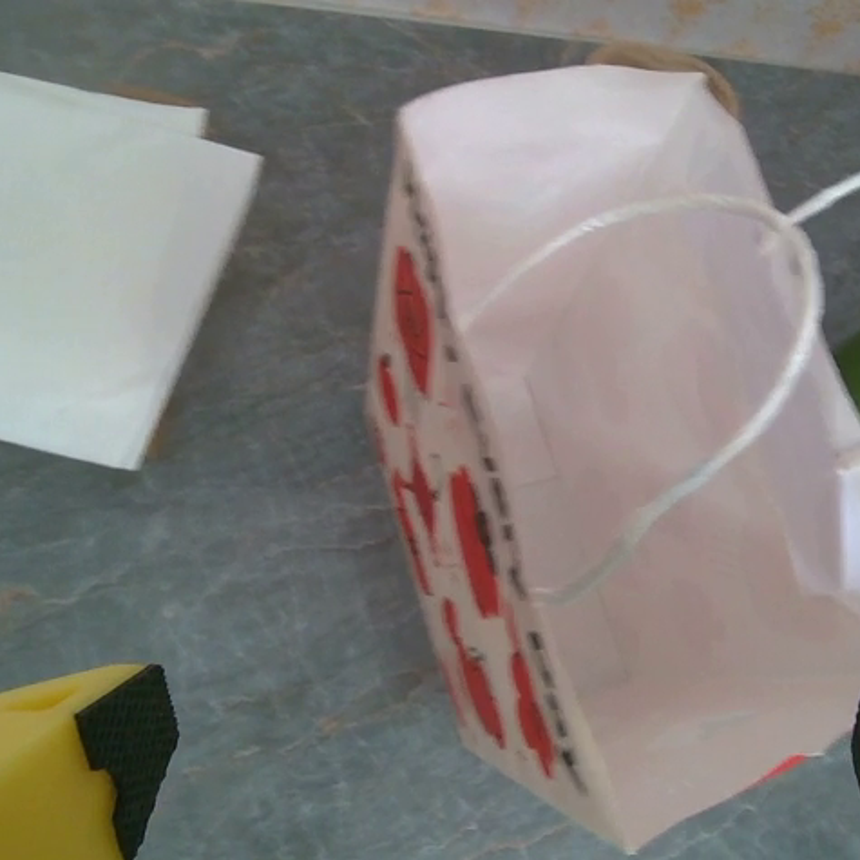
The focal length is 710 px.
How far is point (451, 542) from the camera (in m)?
0.270
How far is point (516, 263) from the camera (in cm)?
29.8
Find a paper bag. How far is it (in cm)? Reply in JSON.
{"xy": [659, 471], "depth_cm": 34.3}
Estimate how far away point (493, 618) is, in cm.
22.9
